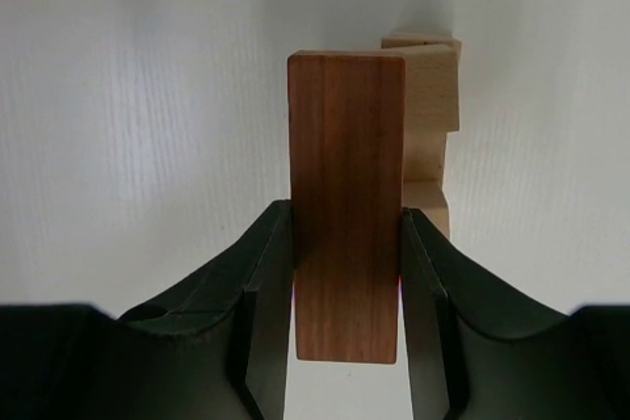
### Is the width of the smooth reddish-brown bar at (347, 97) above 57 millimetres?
No

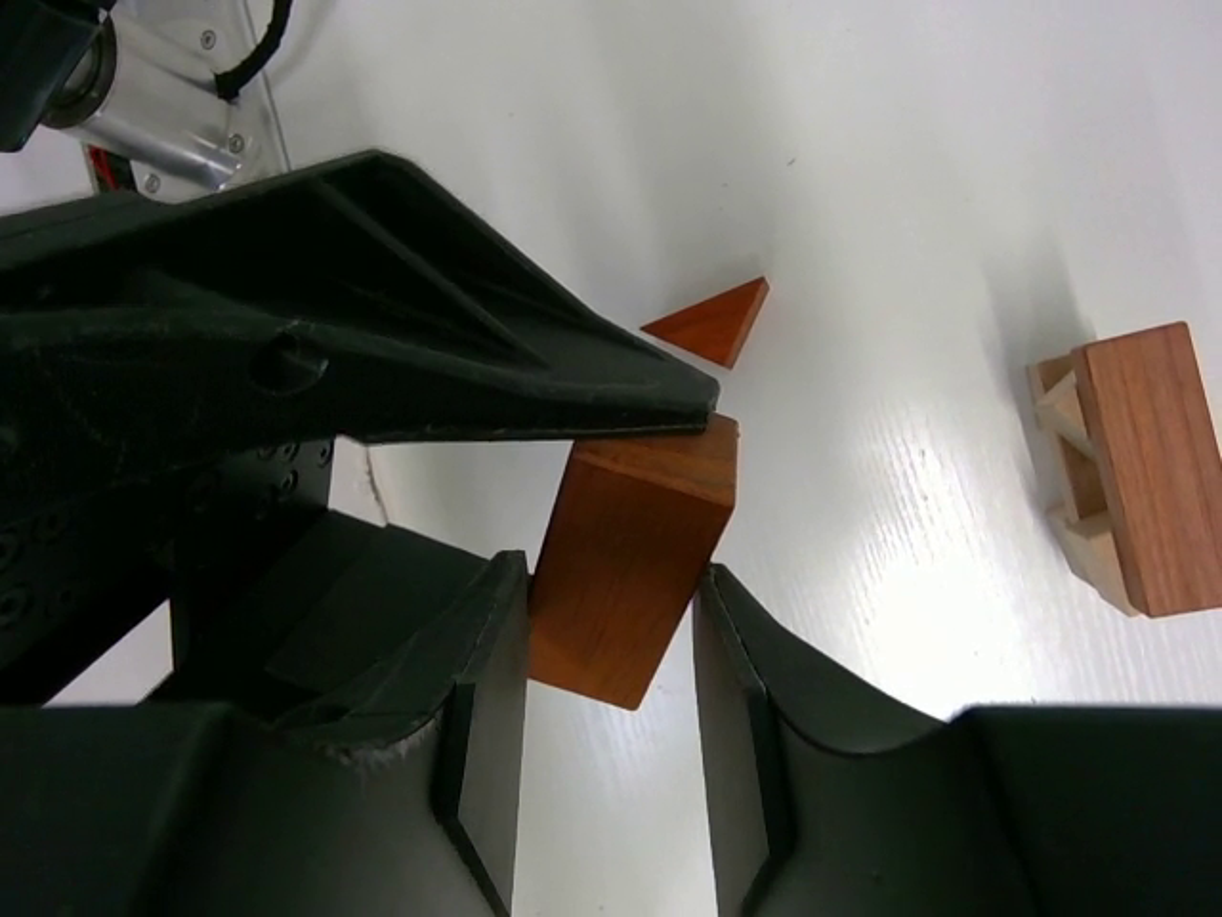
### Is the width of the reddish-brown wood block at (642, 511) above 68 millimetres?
No

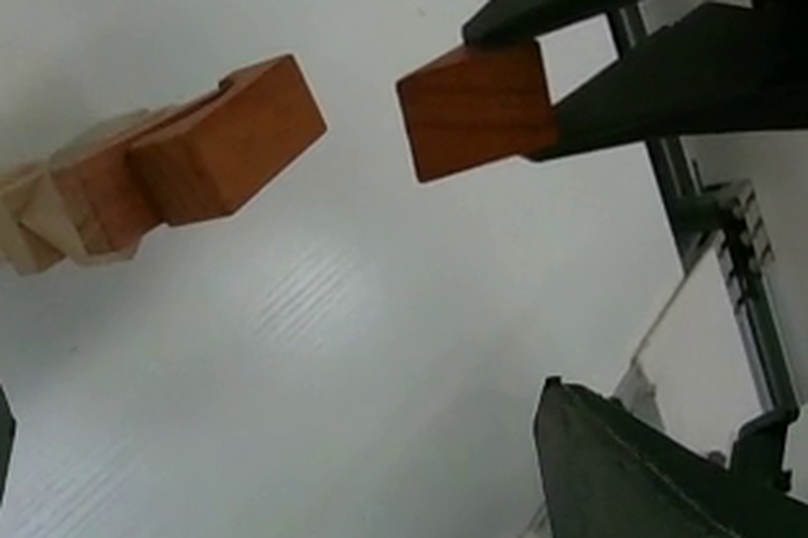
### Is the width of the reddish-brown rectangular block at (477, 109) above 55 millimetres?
No

